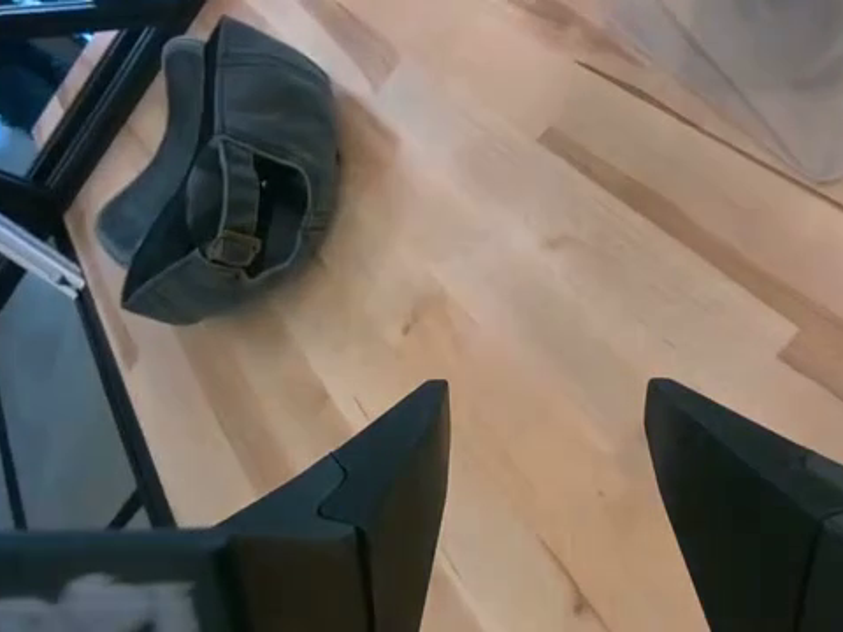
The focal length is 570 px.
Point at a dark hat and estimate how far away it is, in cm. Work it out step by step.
Location: (213, 225)
Edge pixels: (174, 323), (282, 45)
Span in the image = sqrt((282 - 174)^2 + (323 - 45)^2) = 298 px
Actual span: about 18.6 cm
Distance from the camera = focal length * actual span / span in the image = 570 * 18.6 / 298 = 35.6 cm
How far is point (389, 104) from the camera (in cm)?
35.7
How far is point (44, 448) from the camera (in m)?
2.229
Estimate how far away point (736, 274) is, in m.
0.228
